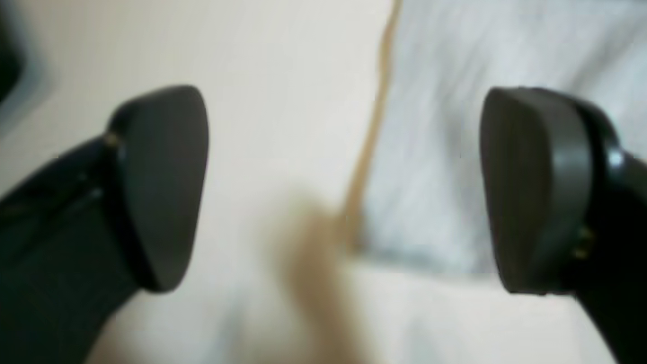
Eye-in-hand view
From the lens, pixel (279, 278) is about 215 millimeters away.
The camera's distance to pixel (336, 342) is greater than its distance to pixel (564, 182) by 123 millimeters.
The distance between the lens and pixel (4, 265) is 64 millimeters.
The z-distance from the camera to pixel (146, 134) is 86 millimeters.
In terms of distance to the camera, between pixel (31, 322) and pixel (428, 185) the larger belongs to pixel (428, 185).
